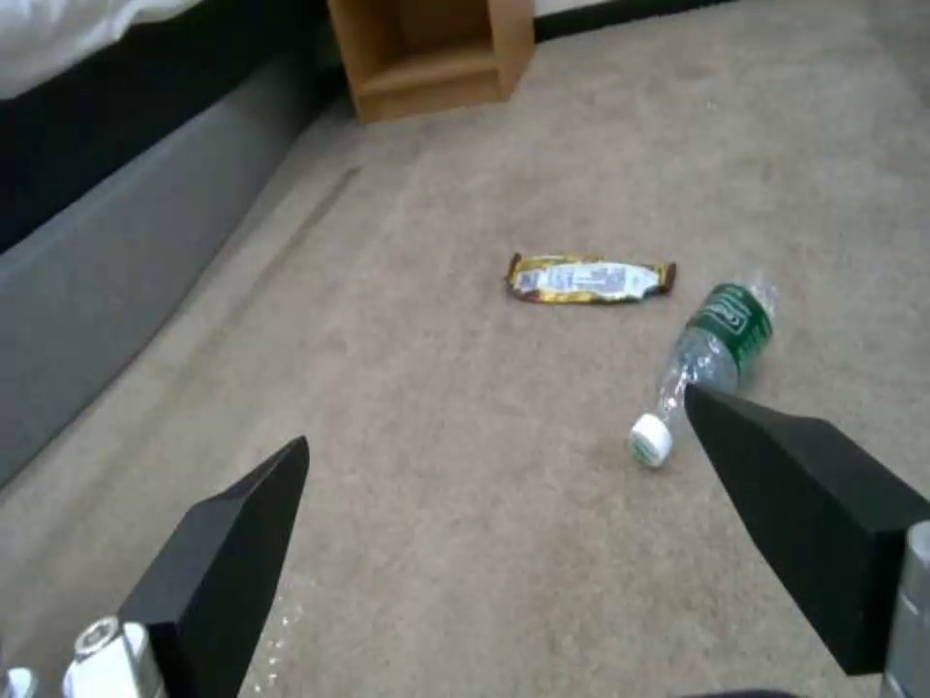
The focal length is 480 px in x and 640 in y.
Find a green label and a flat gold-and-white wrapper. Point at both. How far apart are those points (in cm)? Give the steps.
Green label: at (731, 315), depth ≈ 40.2 cm
Flat gold-and-white wrapper: at (589, 280), depth ≈ 56.1 cm
Offset across the image ≈ 8.9 cm
Depth offset = 56.1 − 40.2 = 15.9 cm
Distance = √(offset across the image² + depth offset²) = √(8.9² + 15.9²) = 18.2 cm
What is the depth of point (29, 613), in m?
0.468
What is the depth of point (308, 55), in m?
1.315
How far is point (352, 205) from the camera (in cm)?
89.1
